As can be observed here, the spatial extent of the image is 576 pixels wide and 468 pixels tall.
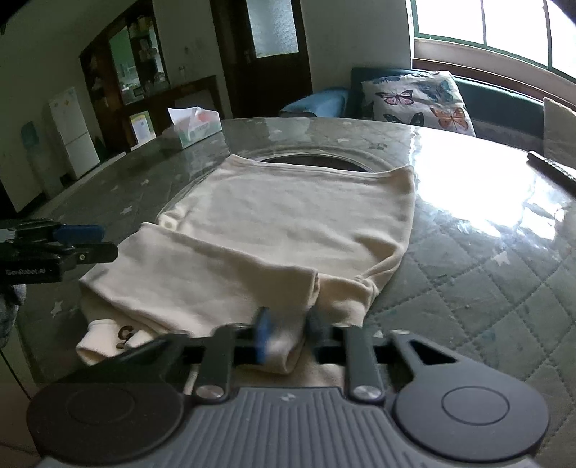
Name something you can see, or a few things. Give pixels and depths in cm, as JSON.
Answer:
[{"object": "garment", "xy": [288, 223], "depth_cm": 27.3}]

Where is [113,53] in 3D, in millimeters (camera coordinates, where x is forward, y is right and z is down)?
(2769, -2827, -3215)

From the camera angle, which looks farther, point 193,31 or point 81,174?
point 81,174

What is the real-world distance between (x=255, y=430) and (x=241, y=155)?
45.7cm

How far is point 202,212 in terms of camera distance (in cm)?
31.5

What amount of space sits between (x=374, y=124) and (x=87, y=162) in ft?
14.518

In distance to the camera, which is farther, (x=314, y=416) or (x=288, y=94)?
(x=288, y=94)

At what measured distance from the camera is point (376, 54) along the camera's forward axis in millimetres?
1441

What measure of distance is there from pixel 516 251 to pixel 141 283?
35.3 centimetres

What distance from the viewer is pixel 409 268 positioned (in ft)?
0.670

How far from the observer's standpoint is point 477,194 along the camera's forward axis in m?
0.271

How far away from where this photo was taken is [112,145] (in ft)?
11.960

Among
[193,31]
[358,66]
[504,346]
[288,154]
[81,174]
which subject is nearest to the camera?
[504,346]

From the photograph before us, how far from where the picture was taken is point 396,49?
135.3cm

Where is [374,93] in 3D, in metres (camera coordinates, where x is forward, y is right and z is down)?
(1.314, 0.512, -0.920)

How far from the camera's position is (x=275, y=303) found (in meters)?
0.161

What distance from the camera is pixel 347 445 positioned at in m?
0.040

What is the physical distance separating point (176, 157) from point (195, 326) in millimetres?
466
